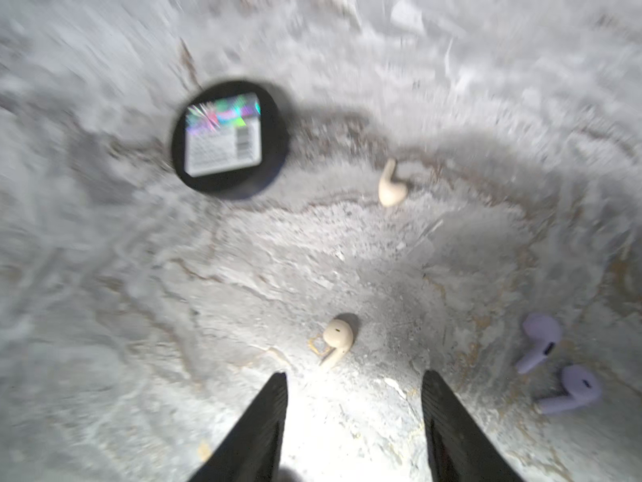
**Work out how far left or right the shiny label seen at column 229, row 139 is from the claw. Reply in plain English.**
The left-right offset of the shiny label seen at column 229, row 139 with respect to the end effector is 8.9 cm left.

**how far forward must the claw go to be level with the shiny label seen at column 229, row 139
Reply in plain English.**
The approach depth from the fingertips to the shiny label seen at column 229, row 139 is about 12.9 cm.

